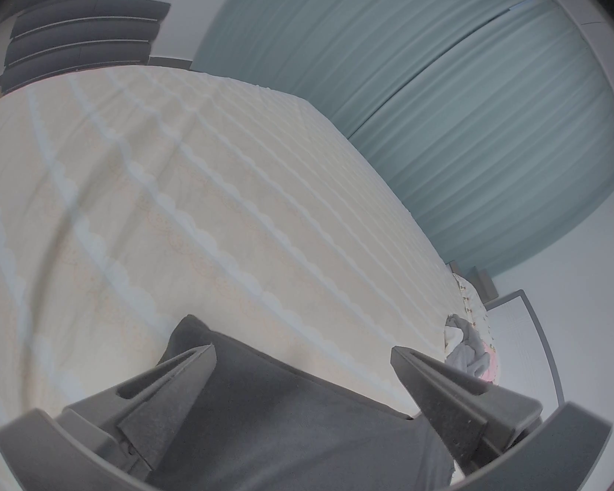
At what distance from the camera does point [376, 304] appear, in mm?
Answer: 306 mm or so.
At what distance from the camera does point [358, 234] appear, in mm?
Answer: 398 mm or so.
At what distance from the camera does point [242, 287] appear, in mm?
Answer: 172 mm or so.
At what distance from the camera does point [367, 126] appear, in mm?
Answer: 1172 mm or so.
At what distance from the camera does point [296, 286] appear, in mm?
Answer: 215 mm or so.
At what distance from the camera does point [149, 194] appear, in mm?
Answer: 151 mm or so.
